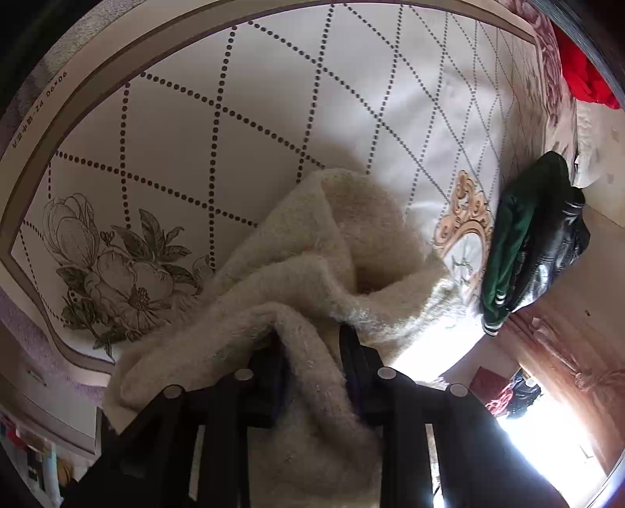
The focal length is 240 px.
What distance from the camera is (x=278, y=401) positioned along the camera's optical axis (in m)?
0.074

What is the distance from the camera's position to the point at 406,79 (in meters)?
0.129

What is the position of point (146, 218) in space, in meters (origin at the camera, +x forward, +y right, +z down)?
(0.117, -0.100, -0.028)

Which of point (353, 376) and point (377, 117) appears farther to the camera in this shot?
point (377, 117)

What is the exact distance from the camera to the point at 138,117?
86 millimetres

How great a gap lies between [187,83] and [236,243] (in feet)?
0.343

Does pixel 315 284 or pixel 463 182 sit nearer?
pixel 315 284

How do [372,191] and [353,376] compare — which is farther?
[372,191]

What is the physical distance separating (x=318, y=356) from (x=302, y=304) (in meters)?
0.032

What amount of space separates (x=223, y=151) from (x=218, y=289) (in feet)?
0.282

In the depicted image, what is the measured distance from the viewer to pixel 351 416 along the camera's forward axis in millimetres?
70

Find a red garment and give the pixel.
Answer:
(582,78)

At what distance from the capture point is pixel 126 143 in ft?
0.295

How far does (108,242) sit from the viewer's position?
0.362 feet

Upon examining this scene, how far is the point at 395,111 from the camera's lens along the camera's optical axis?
0.461 ft

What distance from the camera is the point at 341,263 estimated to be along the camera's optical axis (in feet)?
0.429

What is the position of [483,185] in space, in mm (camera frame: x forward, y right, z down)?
(231, 209, -97)

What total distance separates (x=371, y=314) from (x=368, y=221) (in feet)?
0.218

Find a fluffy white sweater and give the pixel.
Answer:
(320, 250)

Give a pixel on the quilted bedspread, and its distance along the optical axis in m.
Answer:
(242, 117), 0.112 m
